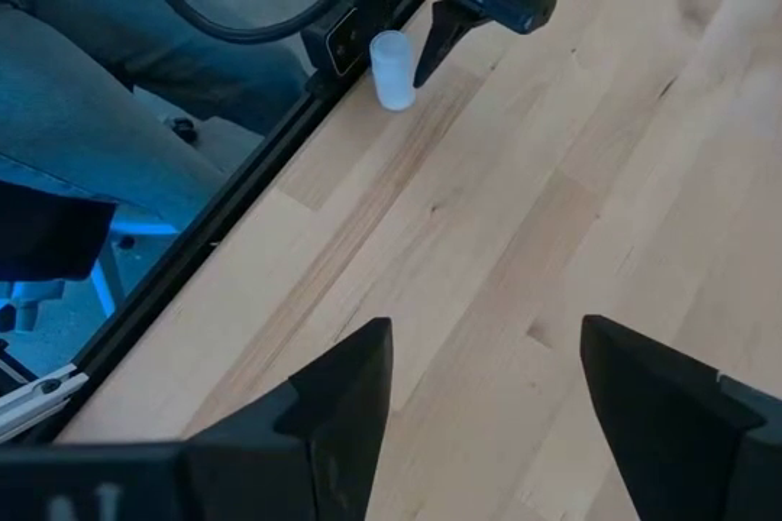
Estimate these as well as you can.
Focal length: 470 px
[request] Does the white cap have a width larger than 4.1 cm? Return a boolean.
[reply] False
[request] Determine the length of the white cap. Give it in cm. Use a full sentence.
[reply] At its longest, the white cap measures roughly 6.4 cm.
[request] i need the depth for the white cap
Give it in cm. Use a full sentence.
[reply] From the viewpoint of this photo, the white cap is 35.5 cm away.
